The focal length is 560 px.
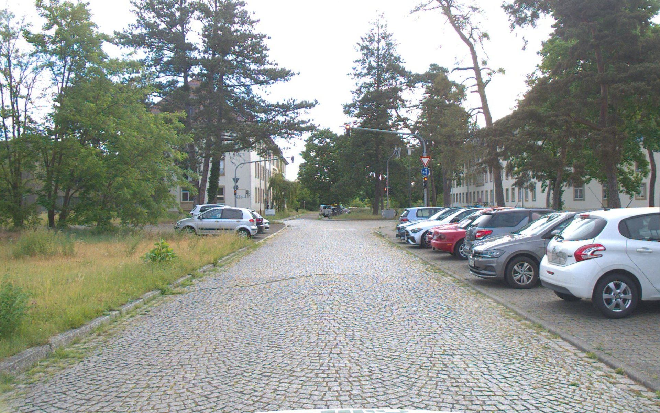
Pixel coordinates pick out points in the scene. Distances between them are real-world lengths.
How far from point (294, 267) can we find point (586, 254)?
7.80m

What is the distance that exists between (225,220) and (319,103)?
24.1m

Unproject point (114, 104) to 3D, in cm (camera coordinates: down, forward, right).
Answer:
(-406, 2409, -958)

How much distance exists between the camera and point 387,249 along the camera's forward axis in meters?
20.4

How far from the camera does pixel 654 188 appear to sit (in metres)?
62.7

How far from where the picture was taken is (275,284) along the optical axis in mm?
11211

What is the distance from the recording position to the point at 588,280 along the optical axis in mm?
7886

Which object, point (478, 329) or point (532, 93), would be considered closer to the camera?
point (478, 329)

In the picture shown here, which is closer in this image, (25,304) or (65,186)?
(25,304)

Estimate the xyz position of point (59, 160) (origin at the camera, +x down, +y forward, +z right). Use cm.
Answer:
(-194, 2676, -1328)

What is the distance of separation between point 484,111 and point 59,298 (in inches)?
1596

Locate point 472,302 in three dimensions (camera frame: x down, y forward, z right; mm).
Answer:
(1580, 9313, 2306)

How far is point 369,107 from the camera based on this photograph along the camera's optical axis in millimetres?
71380

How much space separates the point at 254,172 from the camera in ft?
255

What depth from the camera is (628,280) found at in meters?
7.88

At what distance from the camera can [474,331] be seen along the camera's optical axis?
6863 mm

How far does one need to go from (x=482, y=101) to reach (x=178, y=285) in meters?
37.5

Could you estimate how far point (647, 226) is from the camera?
8.21 meters

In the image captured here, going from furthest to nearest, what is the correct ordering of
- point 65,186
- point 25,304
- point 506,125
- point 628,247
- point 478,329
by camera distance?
point 506,125 > point 65,186 > point 628,247 > point 478,329 > point 25,304

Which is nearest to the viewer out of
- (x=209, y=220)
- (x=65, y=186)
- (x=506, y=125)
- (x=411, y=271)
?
(x=411, y=271)

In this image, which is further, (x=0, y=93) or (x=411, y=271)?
(x=0, y=93)

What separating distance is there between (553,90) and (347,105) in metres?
45.5

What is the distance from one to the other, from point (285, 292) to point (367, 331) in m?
3.54
